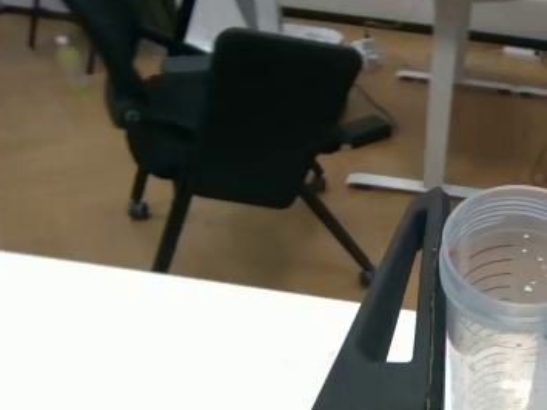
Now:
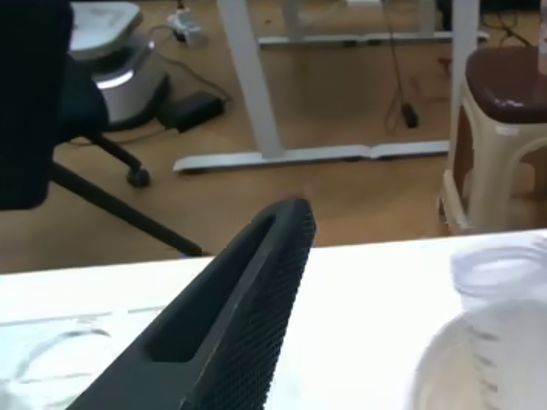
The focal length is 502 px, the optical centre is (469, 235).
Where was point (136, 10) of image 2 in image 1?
[340, 37]
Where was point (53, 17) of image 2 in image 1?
[348, 67]
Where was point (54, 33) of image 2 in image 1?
[345, 78]
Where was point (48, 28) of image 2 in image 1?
[342, 75]
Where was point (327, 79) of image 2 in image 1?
[482, 123]
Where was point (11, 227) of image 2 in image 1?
[215, 205]
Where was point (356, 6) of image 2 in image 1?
[512, 57]
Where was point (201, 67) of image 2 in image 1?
[373, 91]
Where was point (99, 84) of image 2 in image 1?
hidden
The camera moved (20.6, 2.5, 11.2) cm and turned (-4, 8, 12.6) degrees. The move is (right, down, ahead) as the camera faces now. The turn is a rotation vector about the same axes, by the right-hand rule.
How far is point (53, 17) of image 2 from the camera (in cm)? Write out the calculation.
Match in image 1: (348, 67)
Lens distortion: too large to triangulate
Depth by eye ~ 73.0 cm
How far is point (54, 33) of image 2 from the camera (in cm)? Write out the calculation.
Match in image 1: (345, 78)
Lens distortion: too large to triangulate
Depth by eye ~ 73.9 cm
